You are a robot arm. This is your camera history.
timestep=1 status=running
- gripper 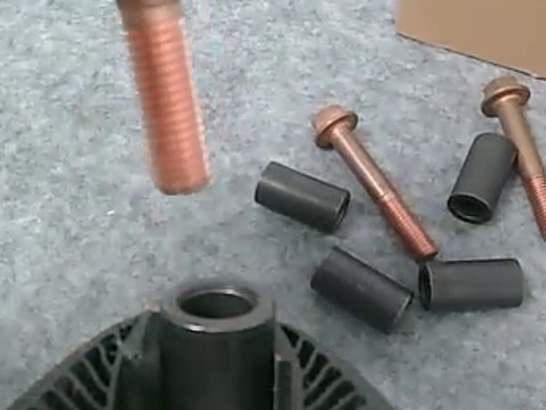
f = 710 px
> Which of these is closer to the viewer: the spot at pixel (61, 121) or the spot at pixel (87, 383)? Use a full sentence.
Of the spot at pixel (87, 383) and the spot at pixel (61, 121), the one nearer the lens is the spot at pixel (87, 383).
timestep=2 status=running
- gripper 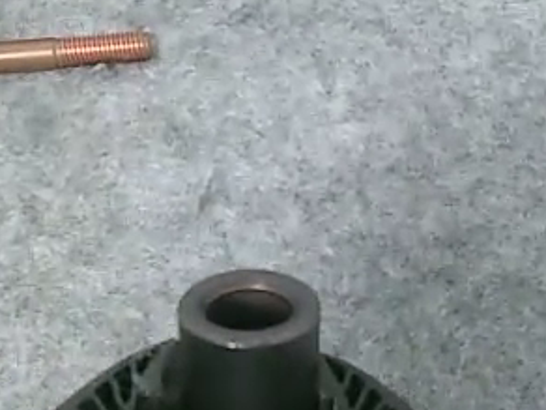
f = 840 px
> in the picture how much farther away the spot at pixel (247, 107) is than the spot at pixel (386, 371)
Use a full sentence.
The front-to-back separation from the spot at pixel (386, 371) back to the spot at pixel (247, 107) is 1.5 in.
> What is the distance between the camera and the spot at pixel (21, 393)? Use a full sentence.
The distance from the camera to the spot at pixel (21, 393) comes out to 9.1 in.
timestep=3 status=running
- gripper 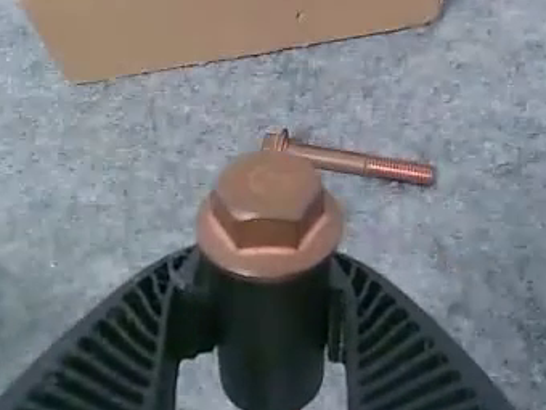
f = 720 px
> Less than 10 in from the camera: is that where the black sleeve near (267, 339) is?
yes
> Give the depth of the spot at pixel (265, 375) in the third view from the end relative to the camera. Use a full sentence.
The range from the camera to the spot at pixel (265, 375) in the third view from the end is 4.9 in.
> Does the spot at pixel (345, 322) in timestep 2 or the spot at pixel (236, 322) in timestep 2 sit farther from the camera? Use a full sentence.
Of the spot at pixel (345, 322) in timestep 2 and the spot at pixel (236, 322) in timestep 2, the one sitting further away is the spot at pixel (345, 322) in timestep 2.
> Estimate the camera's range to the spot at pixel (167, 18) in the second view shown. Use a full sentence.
Seen from the camera, the spot at pixel (167, 18) in the second view shown lies at a depth of 11.2 in.
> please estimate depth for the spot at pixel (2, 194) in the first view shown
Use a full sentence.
From where the picture was taken, the spot at pixel (2, 194) in the first view shown is about 11.6 in away.
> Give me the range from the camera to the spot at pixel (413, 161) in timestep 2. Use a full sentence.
The scene depth at the spot at pixel (413, 161) in timestep 2 is 10.1 in.
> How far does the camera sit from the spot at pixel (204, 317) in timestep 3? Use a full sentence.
Seen from the camera, the spot at pixel (204, 317) in timestep 3 lies at a depth of 4.8 in.
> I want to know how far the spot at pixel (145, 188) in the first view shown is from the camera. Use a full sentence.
The spot at pixel (145, 188) in the first view shown has a depth from the camera of 11.7 in.
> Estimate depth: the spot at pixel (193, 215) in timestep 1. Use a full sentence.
The depth of the spot at pixel (193, 215) in timestep 1 is 11.4 in.
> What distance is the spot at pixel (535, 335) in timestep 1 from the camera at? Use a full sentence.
The spot at pixel (535, 335) in timestep 1 lies at roughly 10.3 in from the camera.
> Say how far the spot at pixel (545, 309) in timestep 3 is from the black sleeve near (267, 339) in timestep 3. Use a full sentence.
The distance from the spot at pixel (545, 309) in timestep 3 to the black sleeve near (267, 339) in timestep 3 is 7.8 in.
